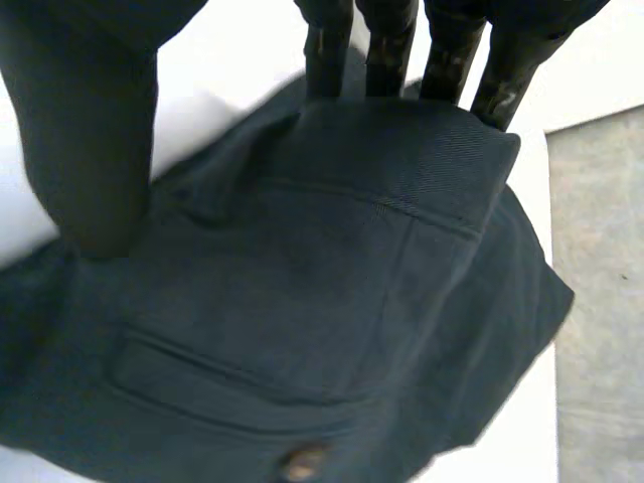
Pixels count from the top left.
The surface at (x=531, y=153) or the surface at (x=566, y=367), which one's closer?
The surface at (x=566, y=367)
The surface at (x=610, y=340) or the surface at (x=551, y=137), which one's closer?
The surface at (x=610, y=340)
The surface at (x=254, y=56) or the surface at (x=541, y=172), which one's closer?
The surface at (x=254, y=56)
The surface at (x=566, y=367) from the surface at (x=601, y=264), distance? Round it.
18 cm
How far away from the viewer does the surface at (x=601, y=264) sit? Round it.
65 cm
How far is the surface at (x=531, y=153) from the surface at (x=551, y=137)? Round it.
14 cm
